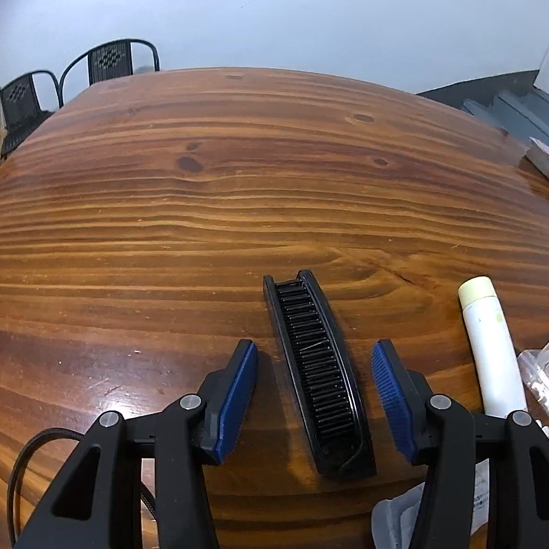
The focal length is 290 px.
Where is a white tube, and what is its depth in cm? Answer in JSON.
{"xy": [488, 340], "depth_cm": 13.0}
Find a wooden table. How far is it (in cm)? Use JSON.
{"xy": [177, 195], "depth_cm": 18.2}
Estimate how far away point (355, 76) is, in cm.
135.6
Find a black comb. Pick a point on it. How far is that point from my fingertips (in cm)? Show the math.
Where the fingertips would meet: at (311, 348), depth ~ 13.1 cm
Black comb: at (303, 317), depth ~ 12.7 cm
Ahead = object depth - fingertip depth = 12.7 - 13.1 = -0.4 cm
Right of the fingertips ~ -0.3 cm
Down from the fingertips ~ -1.5 cm
Distance = sqrt(ahead**2 + right**2 + down**2) = sqrt((-0.4)**2 + (-0.3)**2 + (-1.5)**2) = 1.6 cm
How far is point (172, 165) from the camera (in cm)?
20.2
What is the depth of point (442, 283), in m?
0.174
